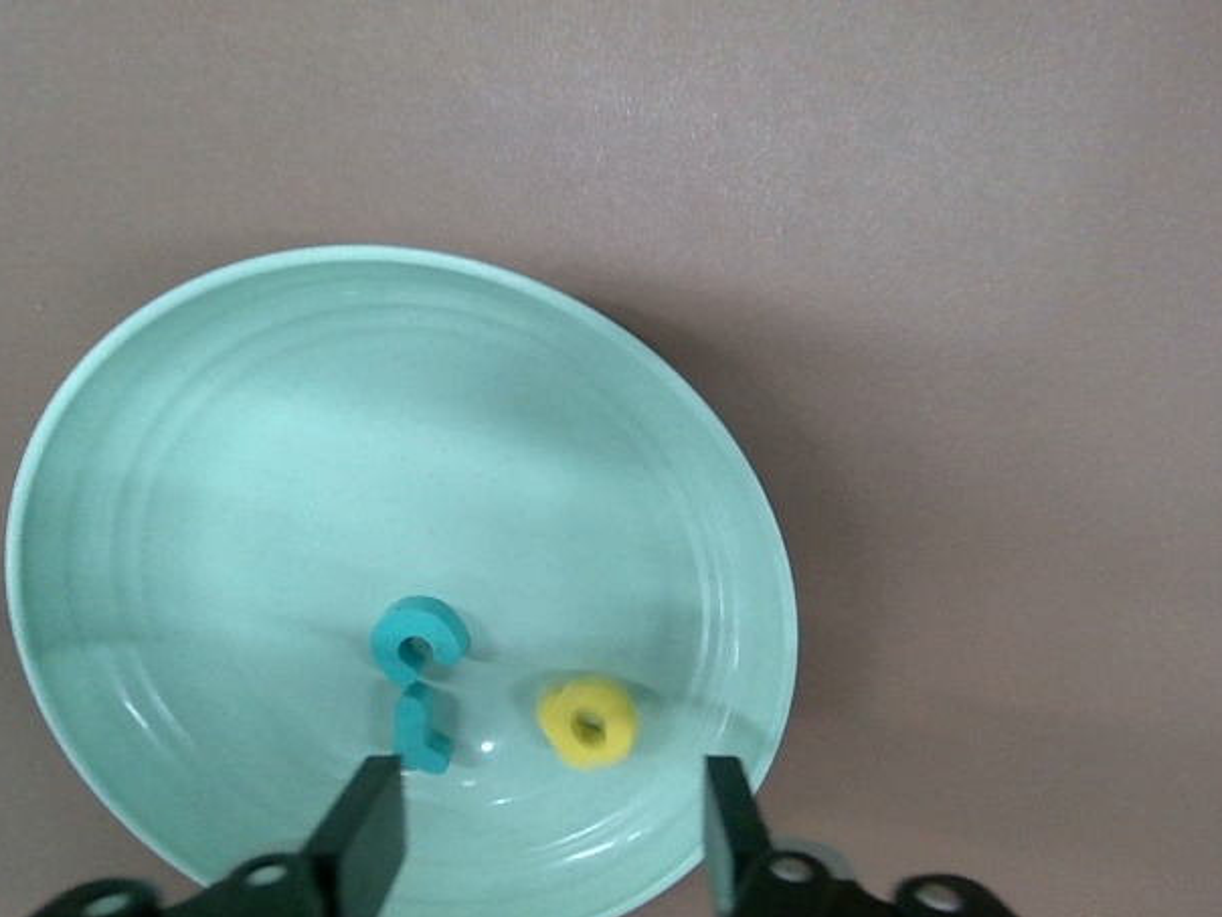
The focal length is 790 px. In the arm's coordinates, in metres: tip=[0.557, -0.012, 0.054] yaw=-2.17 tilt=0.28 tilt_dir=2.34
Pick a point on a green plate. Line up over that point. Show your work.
Green plate: pixel (312, 446)
Where the gripper would land: (574, 647)
Offset right in the picture ≈ -0.067 m
Offset up in the picture ≈ 0.057 m
Picture right, in the arm's axes = (cos(yaw), sin(yaw)) = (cos(-2.17), sin(-2.17)) = (-0.564, -0.826)
Picture up, in the arm's axes = (-sin(yaw), cos(yaw)) = (0.826, -0.564)
Move = offset right × picture right + offset up × picture up = -0.067 × (-0.564, -0.826) + 0.057 × (0.826, -0.564) = (0.085, 0.023) m
Target = tip + move = (0.557, -0.012) + (0.085, 0.023) = (0.642, 0.011) m
Length of the move = √(0.085² + 0.023²) = 0.088 m
Lined up before moving (within 0.02 m)? 0.088 ≥ 0.02, so no
